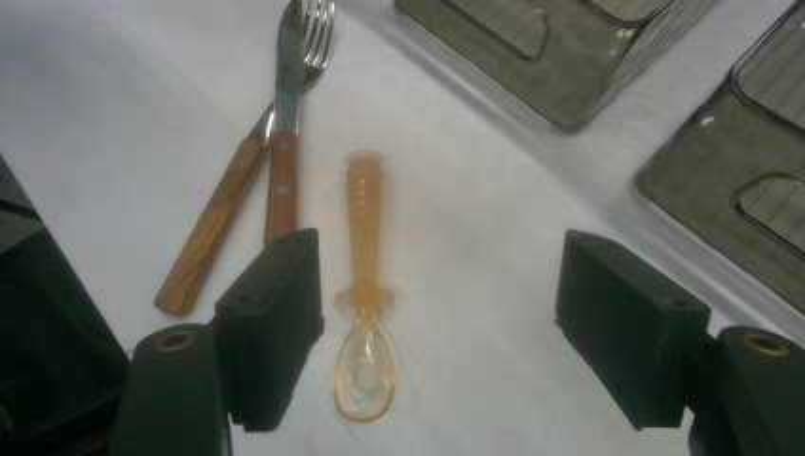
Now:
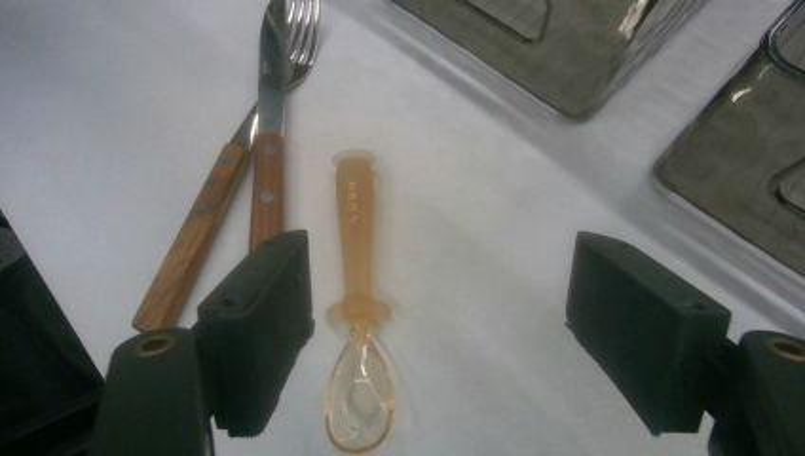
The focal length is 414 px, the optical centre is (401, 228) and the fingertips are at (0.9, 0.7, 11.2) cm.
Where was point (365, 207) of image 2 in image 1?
[373, 203]
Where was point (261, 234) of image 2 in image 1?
[276, 225]
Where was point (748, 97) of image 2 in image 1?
[715, 124]
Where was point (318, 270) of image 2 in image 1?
[327, 260]
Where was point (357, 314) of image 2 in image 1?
[364, 300]
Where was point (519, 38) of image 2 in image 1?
[519, 55]
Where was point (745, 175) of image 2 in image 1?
[712, 189]
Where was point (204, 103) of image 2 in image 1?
[221, 99]
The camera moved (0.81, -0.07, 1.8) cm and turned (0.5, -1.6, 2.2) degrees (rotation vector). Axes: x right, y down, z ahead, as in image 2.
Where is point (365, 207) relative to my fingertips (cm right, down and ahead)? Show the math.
Same point in image 1: (373, 203)
Lens distortion: small
Without the rotation = (373, 203) rotated by (-0.5, 1.6, -2.2) degrees = (384, 208)
Disparity in x = 384 - 365 = 19 px
Pixels from centre = 384 - 401 = -17 px
Depth = (focal length * move right - pixels from centre * move ahead) / disparity = (414 * 0.81 - (-17) * 1.8) / 19 = (335.34 - (-30.6)) / 19 = 365.94 / 19 = 19.3 cm
Right of the camera = (x - centre x) * depth / focal length = (365 - 401) * 19.3 / 414 = -1.7 cm
Down from the camera = (y - centre y) * depth / focal length = (207 - 228) * 19.3 / 414 = -1.0 cm
From the fingertips = (right, down, depth) - fingertips = (-1.7, -1.0, 19.3) - (0.9, 0.7, 11.2) = (-2.6, -1.7, 8.1) cm
Between the fingers? no
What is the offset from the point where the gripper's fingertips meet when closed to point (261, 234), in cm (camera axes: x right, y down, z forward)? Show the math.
Same point in image 1: (276, 225)
Lens distortion: small
Without the rotation = (276, 225) rotated by (-0.5, 1.6, -2.2) degrees = (289, 233)
Disparity in x = 289 - 261 = 28 px
Pixels from centre = 289 - 401 = -112 px
Depth = (focal length * move right - pixels from centre * move ahead) / disparity = (414 * 0.81 - (-112) * 1.8) / 28 = (335.34 - (-201.6)) / 28 = 536.94 / 28 = 19.2 cm
Right of the camera = (x - centre x) * depth / focal length = (261 - 401) * 19.2 / 414 = -6.5 cm
Down from the camera = (y - centre y) * depth / focal length = (234 - 228) * 19.2 / 414 = 0.3 cm
From the fingertips = (right, down, depth) - fingertips = (-6.5, 0.3, 19.2) - (0.9, 0.7, 11.2) = (-7.4, -0.4, 8.0) cm
Between the fingers? no
